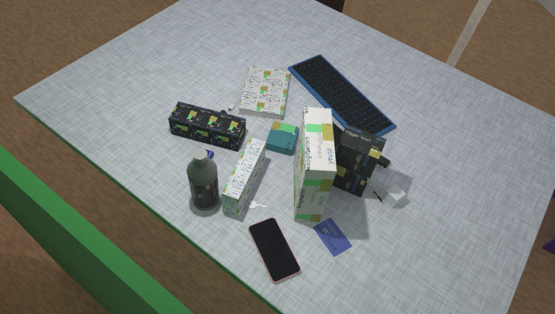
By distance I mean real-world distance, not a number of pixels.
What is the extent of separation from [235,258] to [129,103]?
559mm

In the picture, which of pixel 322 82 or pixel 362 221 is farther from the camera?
pixel 322 82

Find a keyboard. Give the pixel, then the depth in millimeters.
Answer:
(340,96), 1203 millimeters

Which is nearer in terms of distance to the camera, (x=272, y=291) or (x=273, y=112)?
(x=272, y=291)

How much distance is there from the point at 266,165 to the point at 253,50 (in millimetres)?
463

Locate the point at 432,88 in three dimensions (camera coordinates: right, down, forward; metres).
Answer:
(0.489, -0.216, 1.279)

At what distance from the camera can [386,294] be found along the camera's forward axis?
87.8cm

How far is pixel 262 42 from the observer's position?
53.11 inches

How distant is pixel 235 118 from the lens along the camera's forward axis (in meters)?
1.057

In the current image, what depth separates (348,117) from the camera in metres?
1.160

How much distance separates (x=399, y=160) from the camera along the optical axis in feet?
3.605

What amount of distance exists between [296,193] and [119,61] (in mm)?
718

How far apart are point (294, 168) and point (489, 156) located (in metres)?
0.560

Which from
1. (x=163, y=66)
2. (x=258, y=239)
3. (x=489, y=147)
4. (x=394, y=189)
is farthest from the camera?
(x=163, y=66)

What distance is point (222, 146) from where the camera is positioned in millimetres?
1074

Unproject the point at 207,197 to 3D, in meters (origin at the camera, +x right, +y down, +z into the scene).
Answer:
(-0.159, 0.091, 0.915)

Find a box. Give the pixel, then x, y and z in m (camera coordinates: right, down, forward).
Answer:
(243, 177), at (-0.077, 0.047, 0.926)

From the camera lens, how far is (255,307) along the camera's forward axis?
1720mm

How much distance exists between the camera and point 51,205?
44.0 centimetres

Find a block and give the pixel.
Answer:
[394,195]
